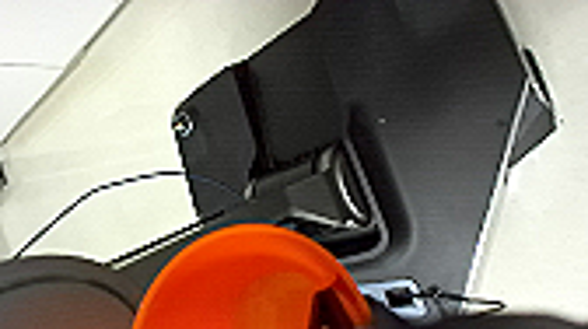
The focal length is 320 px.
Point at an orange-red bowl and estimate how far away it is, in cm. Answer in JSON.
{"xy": [253, 281], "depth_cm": 17.3}
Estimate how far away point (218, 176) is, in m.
0.675
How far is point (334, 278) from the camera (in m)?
0.144
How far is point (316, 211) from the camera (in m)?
0.393
